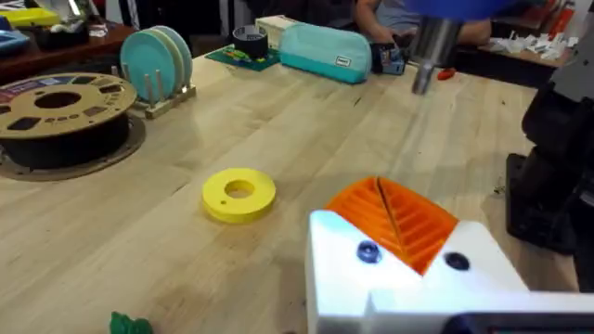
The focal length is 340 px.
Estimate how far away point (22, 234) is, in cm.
35.7
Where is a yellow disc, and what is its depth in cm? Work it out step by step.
Pixel: (238, 189)
Edges: (202, 195), (275, 195)
Size in pixels = 275 - 202 = 73 px
Real size ≈ 8.6 cm
Distance = focal length · real size / size in pixels = 340 · 8.6 / 73 = 40.1 cm
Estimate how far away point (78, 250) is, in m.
0.34
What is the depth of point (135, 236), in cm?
36.5
